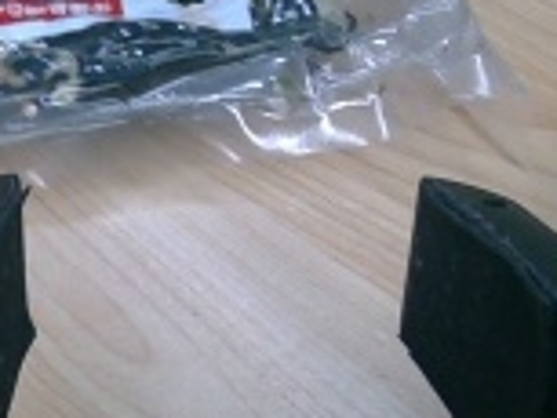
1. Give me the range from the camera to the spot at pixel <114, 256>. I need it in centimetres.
It's about 18.0 centimetres away.
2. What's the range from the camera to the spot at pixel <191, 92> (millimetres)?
Maybe 192 millimetres.
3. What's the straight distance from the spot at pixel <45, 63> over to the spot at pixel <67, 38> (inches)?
Roughly 0.4 inches.
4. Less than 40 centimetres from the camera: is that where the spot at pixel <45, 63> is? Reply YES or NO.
YES
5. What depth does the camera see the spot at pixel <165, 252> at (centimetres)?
I'd say 18.2 centimetres.
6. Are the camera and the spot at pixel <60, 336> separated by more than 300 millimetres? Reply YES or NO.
NO
